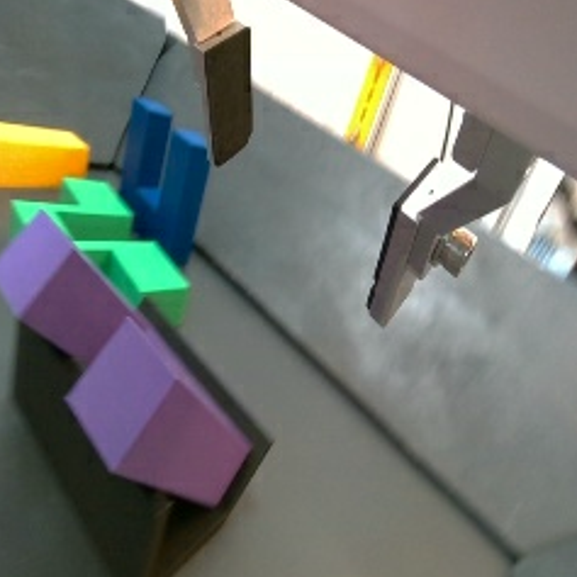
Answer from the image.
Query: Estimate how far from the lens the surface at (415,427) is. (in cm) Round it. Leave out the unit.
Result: 33
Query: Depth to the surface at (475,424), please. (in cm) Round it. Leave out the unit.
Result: 33
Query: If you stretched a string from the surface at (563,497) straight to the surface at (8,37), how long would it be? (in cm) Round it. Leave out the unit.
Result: 64
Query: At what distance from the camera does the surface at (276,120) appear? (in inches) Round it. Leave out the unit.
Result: 20
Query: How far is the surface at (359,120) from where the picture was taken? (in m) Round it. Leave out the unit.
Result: 0.52
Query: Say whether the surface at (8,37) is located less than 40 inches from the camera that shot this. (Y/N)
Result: Y
